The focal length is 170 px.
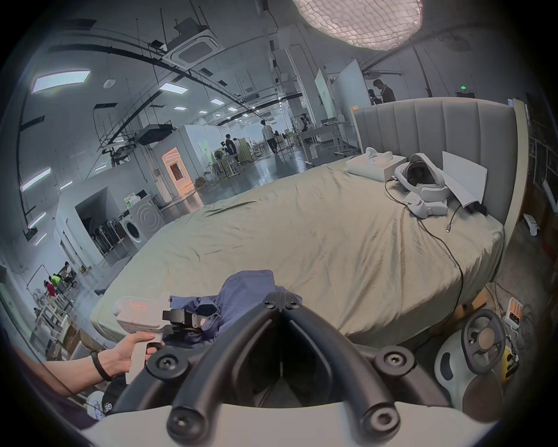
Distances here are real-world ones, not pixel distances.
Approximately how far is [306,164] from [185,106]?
6.54m

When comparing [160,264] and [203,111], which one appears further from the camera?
[203,111]

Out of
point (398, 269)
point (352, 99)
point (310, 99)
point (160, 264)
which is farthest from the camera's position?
point (310, 99)

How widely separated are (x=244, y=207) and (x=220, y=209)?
25.1 centimetres

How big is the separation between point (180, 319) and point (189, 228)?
0.82 meters

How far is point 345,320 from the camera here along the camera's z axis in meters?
0.25

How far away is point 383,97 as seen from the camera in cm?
262.0

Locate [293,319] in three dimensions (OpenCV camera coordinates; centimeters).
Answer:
(0.8, 5.0, 7.7)

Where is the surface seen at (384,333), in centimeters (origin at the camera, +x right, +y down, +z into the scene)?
(19.3, 20.0, 21.9)

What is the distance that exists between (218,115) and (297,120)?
11.736 feet

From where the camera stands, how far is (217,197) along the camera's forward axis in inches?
152.95

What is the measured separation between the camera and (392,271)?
0.961ft

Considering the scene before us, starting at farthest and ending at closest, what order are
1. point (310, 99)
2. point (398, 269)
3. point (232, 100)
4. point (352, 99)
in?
1. point (232, 100)
2. point (310, 99)
3. point (352, 99)
4. point (398, 269)

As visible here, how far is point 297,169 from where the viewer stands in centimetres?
344.2

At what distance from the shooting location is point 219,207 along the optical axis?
1124 mm

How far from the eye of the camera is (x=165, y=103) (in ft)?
15.51

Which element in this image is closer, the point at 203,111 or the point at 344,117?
the point at 344,117

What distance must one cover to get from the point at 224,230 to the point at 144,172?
8.17 m

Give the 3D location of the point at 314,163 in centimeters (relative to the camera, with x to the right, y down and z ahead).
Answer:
(76.0, -129.7, 334.8)

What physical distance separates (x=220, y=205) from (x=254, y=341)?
47.33 inches

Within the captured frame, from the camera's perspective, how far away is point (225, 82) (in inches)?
215.86

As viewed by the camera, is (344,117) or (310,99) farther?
(310,99)

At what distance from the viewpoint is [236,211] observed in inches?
36.50
